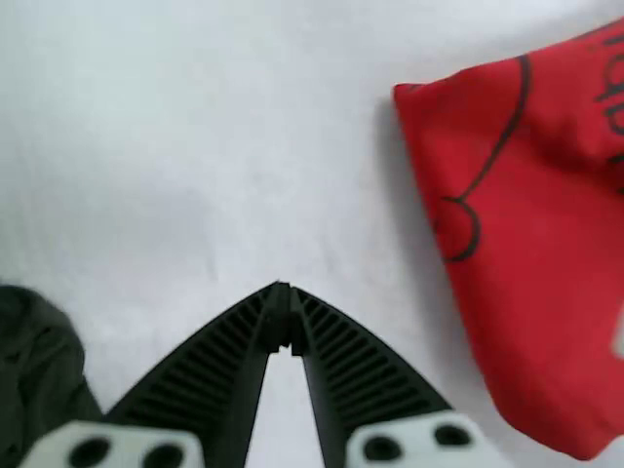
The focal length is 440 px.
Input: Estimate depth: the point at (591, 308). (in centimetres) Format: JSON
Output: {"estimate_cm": 16.0}
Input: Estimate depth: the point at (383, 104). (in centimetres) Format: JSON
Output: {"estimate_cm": 16.8}
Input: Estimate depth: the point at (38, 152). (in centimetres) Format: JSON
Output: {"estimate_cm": 17.7}
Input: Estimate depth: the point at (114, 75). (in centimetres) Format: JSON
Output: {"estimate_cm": 17.1}
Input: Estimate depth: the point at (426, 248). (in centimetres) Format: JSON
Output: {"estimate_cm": 17.7}
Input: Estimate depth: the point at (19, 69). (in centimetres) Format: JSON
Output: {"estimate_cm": 17.2}
